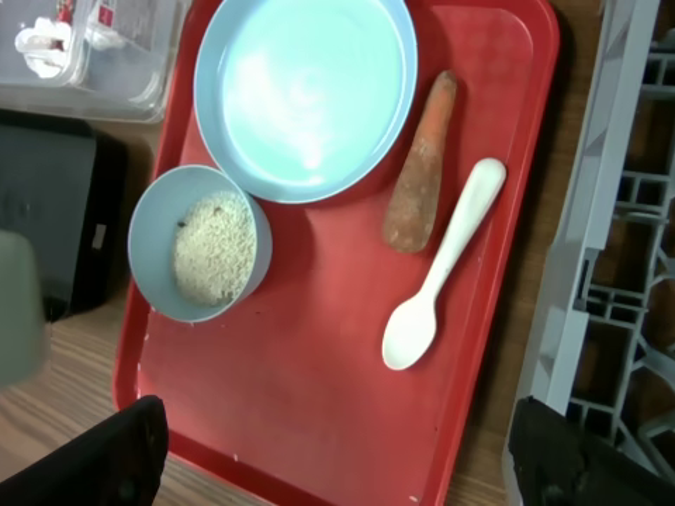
Query: Distance of the spot at pixel (630, 429) from the lens (centimetres)? Don't use digits.
Result: twenty-seven centimetres
Query: Estimate the distance between the camera and the spot at pixel (87, 435). I need it in centimetres. Don't use digits.
Result: seven centimetres
Query: I need the actual distance from the spot at pixel (373, 97) to the spot at pixel (630, 429), not the on-screen one. I need it in centimetres. Don't use digits.
Result: twenty-eight centimetres
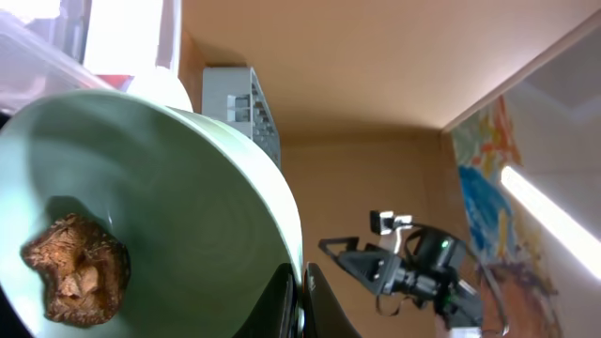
Query: Distance of the spot at pixel (69, 177) from the lens (centimetres)? Don't use digits.
Result: twelve centimetres
Query: Estimate the distance between the camera and the spot at pixel (236, 128). I need it in centimetres. Don't use digits.
Result: fifty-eight centimetres
Query: I need the actual distance from the spot at pixel (69, 177) to the spot at pixel (330, 319), not the on-screen one. I need it in centimetres. Don't use digits.
Result: twelve centimetres
